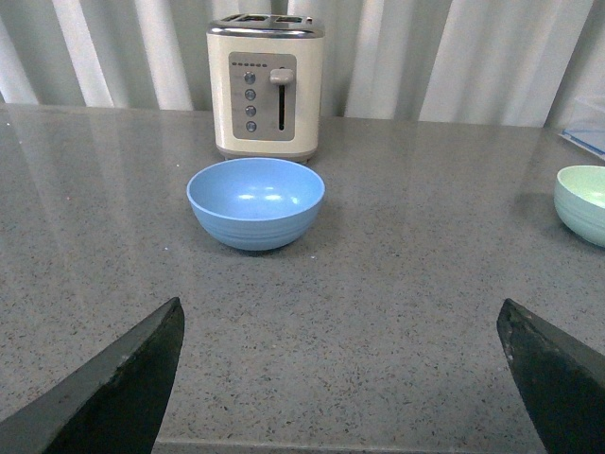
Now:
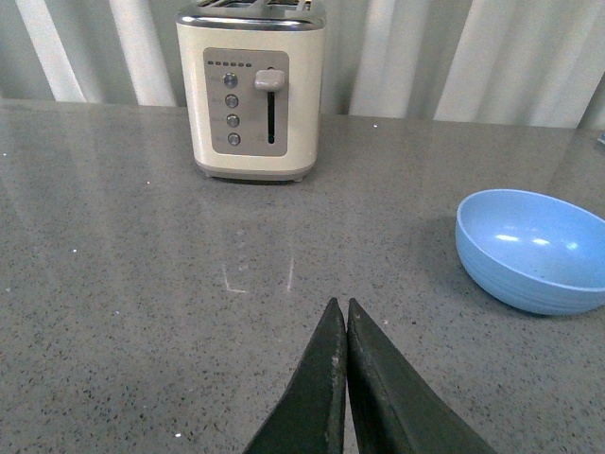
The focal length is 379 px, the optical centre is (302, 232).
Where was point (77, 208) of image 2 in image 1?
[122, 183]
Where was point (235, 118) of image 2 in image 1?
[253, 109]
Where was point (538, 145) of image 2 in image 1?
[508, 140]
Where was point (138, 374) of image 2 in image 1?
[189, 282]
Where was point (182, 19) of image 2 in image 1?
[212, 30]
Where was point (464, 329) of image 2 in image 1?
[435, 258]
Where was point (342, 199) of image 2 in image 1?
[340, 177]
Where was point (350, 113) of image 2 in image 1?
[345, 115]
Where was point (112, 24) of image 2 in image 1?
[141, 39]
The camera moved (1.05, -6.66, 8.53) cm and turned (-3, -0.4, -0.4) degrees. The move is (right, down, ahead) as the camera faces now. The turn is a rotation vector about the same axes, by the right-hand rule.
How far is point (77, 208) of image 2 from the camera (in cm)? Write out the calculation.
Match in image 1: (122, 183)
Lens distortion: small
Corrected for the turn = (122, 183) rotated by (3, 0.4, 0.4) degrees = (124, 162)
Disparity in x = 124 - 77 = 47 px
Pixels from centre = 124 - 302 = -178 px
Depth = (focal length * move right - pixels from centre * move ahead) / disparity = (379 * 1.05 - (-178) * 8.53) / 47 = (397.95 - (-1518.34)) / 47 = 1916.29 / 47 = 40.8 cm
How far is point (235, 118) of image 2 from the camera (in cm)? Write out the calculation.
Match in image 1: (253, 109)
Lens distortion: small
Corrected for the turn = (253, 109) rotated by (3, 0.4, 0.4) degrees = (256, 86)
Disparity in y = 86 - 118 = -32 px
Pixels from centre = 86 - 232 = -146 px
Depth = (focal length * move down - pixels from centre * move ahead) / disparity = (379 * (-6.66) - (-146) * 8.53) / (-32) = (-2524.14 - (-1245.38)) / (-32) = -1278.76 / (-32) = 40.0 cm
